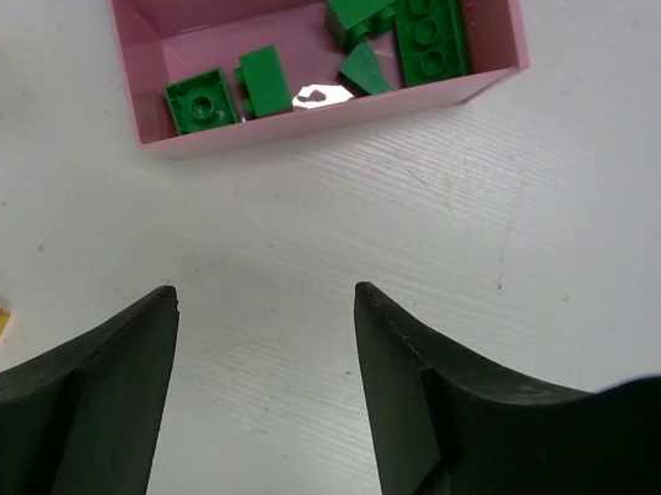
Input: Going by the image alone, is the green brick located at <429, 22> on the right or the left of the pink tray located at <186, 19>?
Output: right
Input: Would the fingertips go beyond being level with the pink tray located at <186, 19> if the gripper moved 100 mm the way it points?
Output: no
